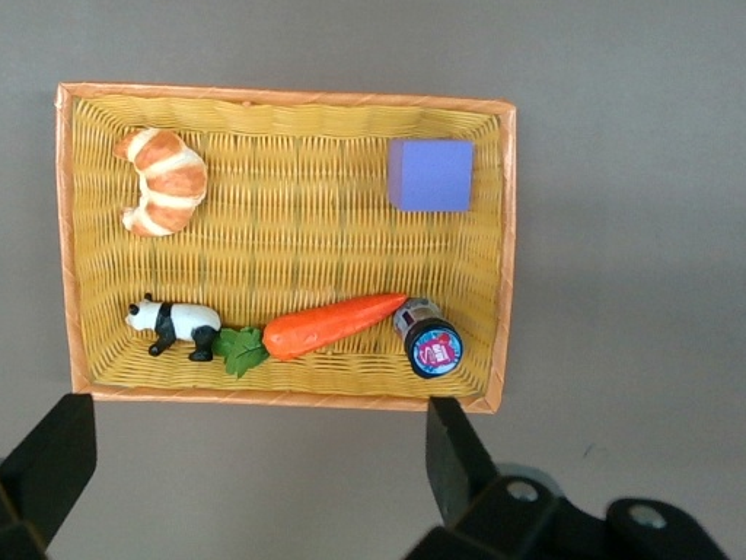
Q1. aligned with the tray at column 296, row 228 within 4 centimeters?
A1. Yes

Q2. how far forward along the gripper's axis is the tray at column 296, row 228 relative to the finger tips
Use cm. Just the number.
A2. 39.2

